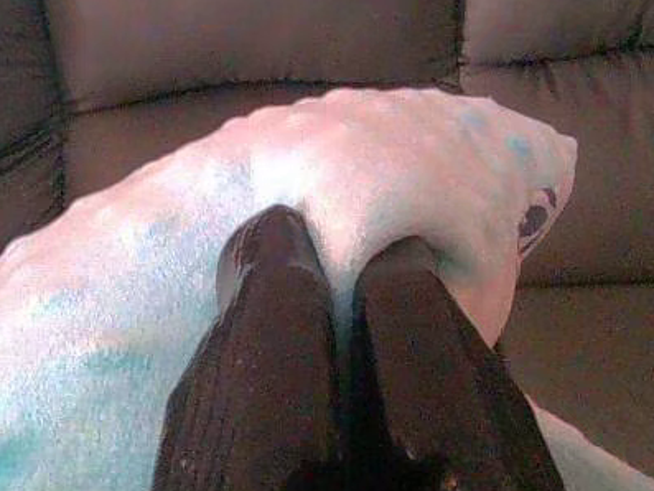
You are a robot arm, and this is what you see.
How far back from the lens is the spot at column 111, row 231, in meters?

approx. 0.123m

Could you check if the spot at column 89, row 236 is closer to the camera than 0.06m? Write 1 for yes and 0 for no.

0

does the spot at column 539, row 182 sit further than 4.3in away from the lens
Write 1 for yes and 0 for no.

1

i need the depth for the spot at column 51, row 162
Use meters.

approx. 0.889m

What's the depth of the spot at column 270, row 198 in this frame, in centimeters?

approx. 11.4cm

